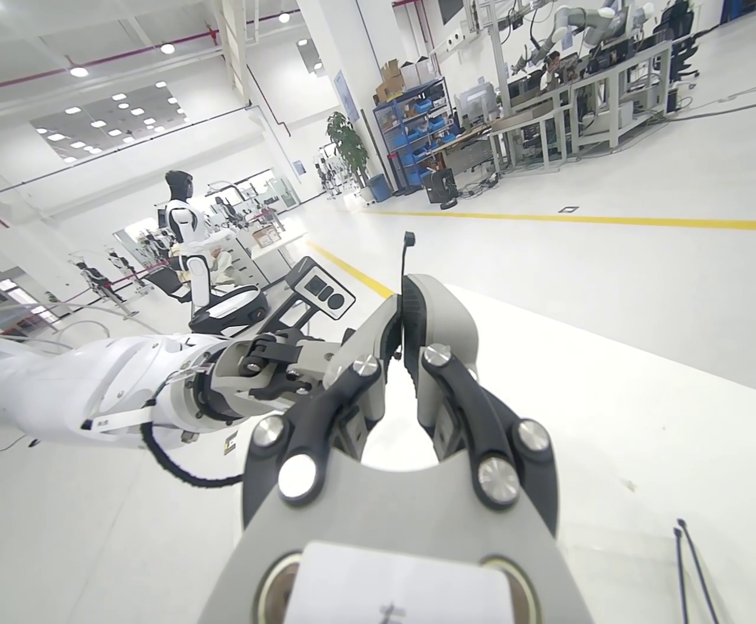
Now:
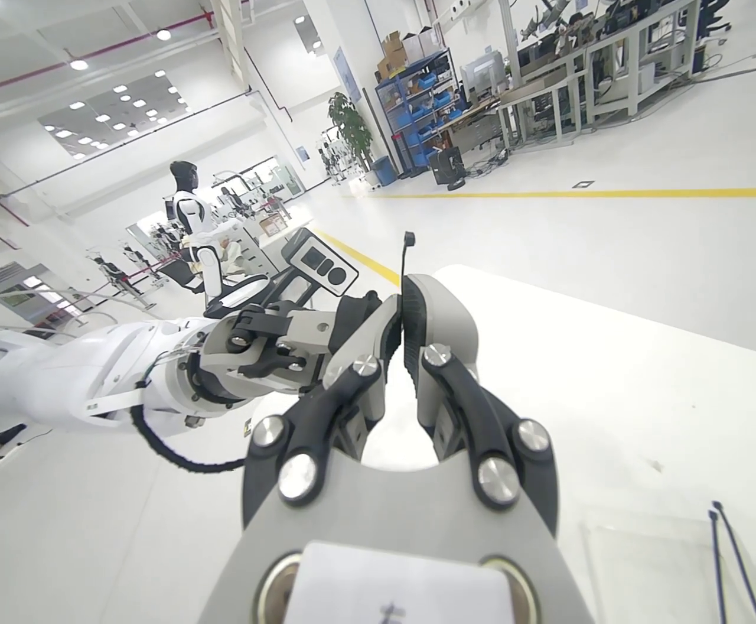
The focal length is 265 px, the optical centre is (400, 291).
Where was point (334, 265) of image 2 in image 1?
[334, 291]
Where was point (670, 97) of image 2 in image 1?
[647, 132]
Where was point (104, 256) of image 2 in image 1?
[87, 261]
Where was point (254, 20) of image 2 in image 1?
[258, 40]
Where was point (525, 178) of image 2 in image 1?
[514, 201]
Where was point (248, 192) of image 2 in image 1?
[242, 202]
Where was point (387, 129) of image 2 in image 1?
[383, 149]
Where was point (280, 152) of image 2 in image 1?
[276, 165]
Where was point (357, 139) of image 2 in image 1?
[354, 156]
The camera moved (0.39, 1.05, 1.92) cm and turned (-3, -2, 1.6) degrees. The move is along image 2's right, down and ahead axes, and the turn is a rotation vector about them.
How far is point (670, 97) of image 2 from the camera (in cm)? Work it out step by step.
In image 1: (647, 132)
Lens distortion: small
Corrected for the turn = (647, 132) rotated by (3, 2, -1.6) degrees = (669, 99)
Disparity in y = 99 - 97 = 2 px, too small to triangulate
Depth ~ 279.2 cm
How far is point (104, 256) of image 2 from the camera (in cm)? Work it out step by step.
In image 1: (87, 261)
Lens distortion: small
Corrected for the turn = (87, 261) rotated by (3, 2, -1.6) degrees = (106, 257)
Disparity in x = 106 - 104 = 2 px, too small to triangulate
Depth ~ 483.3 cm
